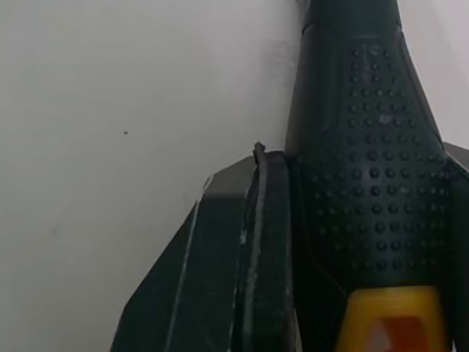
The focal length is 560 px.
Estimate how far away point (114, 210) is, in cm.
9.4
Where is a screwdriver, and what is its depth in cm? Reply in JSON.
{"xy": [366, 161], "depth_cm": 7.7}
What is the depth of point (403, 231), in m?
0.076
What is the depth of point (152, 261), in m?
0.090
